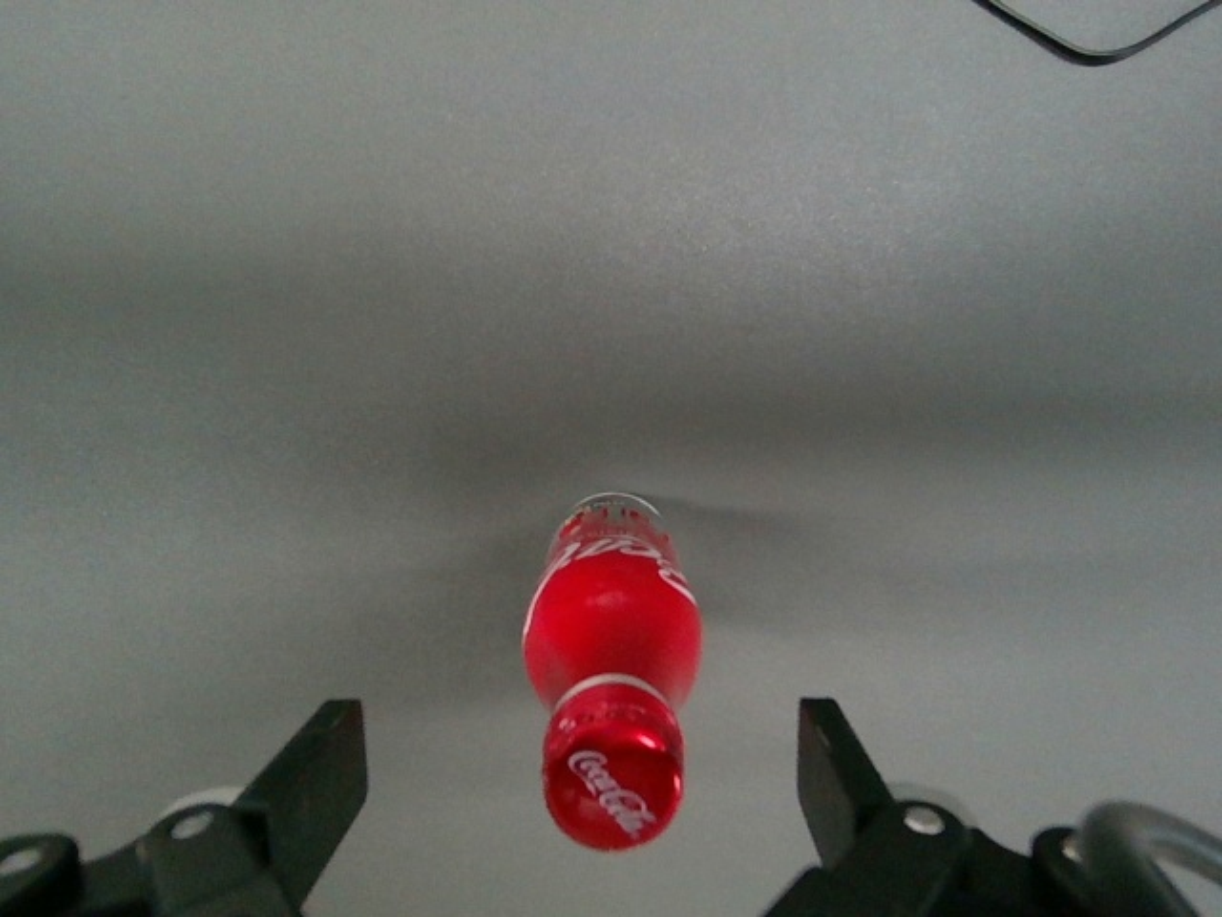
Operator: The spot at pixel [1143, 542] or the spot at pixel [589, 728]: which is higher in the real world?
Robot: spot at pixel [589, 728]
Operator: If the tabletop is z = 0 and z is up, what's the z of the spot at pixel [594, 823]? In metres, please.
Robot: 0.176
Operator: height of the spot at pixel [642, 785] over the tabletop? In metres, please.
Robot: 0.176
